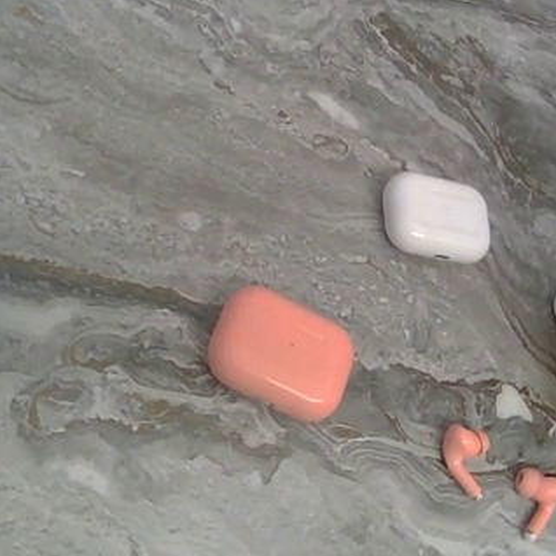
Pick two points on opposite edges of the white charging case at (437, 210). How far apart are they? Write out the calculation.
Physical size ≈ 4.2 cm
Opposite edges: (430, 256), (443, 178)
Apparent size = √((443 − 430)² + (256 − 178)²) = 79 px
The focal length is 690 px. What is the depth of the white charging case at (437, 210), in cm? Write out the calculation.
Depth = focal length × physical size / apparent size = 690 × 4.2 / 79 = 36.7 cm
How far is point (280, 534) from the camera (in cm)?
26.4
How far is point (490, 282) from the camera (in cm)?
36.9
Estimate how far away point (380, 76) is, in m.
0.41
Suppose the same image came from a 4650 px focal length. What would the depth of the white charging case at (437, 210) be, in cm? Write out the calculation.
Depth = focal length × physical size / apparent size = 4650 × 4.2 / 79 = 247.2 cm
